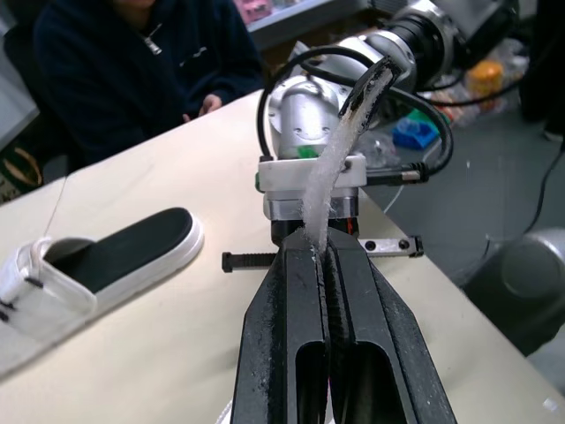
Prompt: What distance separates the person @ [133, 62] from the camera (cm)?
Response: 80.0 cm

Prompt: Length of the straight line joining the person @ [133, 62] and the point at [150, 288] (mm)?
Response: 666 mm

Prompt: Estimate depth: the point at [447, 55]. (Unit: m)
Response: 0.275 m

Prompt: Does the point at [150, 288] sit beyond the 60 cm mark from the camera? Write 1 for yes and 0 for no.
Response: 0

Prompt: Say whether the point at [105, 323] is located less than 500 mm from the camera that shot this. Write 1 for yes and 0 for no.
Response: 1

